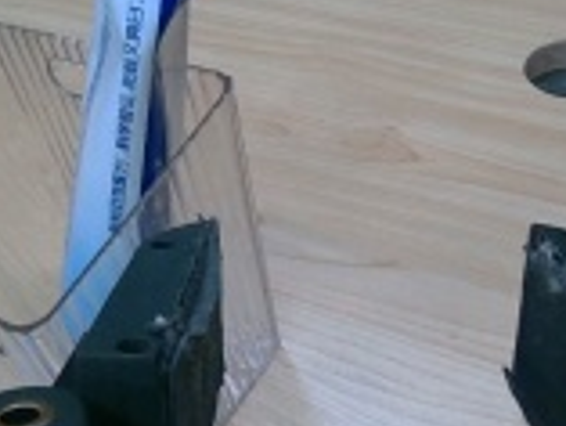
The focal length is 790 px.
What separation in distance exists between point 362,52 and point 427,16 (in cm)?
4.6

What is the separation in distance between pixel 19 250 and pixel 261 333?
10.1cm

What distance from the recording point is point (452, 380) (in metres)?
0.27

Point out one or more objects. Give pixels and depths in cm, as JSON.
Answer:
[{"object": "tube", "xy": [149, 27], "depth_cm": 17.9}]

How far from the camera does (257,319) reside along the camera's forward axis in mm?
271

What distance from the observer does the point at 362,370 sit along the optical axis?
280 mm

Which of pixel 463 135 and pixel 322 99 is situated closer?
pixel 463 135

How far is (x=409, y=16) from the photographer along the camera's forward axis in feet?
1.45

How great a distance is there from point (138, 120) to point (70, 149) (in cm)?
10.8

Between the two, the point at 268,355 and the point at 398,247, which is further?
the point at 398,247

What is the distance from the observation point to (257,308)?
0.881 ft

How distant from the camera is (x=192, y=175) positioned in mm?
212

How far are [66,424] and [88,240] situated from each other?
0.14 m

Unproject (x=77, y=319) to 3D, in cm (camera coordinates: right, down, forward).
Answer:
(-4.9, 2.6, 18.8)

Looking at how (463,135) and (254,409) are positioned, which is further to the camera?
(463,135)

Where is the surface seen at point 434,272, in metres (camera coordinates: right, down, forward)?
(0.060, 0.024, 0.307)

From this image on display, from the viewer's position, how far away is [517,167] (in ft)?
1.12

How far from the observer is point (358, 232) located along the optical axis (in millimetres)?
329
